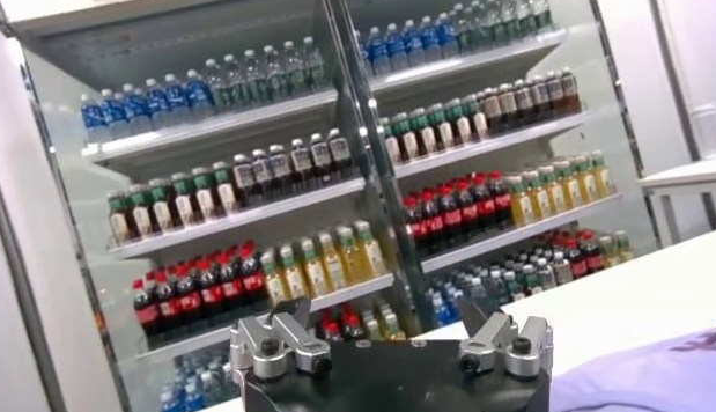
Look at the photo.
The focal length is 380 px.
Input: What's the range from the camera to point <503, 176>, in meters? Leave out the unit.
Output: 1.587
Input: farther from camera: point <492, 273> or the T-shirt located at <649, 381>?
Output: point <492, 273>
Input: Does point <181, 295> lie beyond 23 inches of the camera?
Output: Yes.
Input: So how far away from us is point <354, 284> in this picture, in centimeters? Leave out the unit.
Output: 136.4
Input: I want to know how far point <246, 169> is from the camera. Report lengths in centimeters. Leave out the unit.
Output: 135.9
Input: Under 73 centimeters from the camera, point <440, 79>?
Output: No.
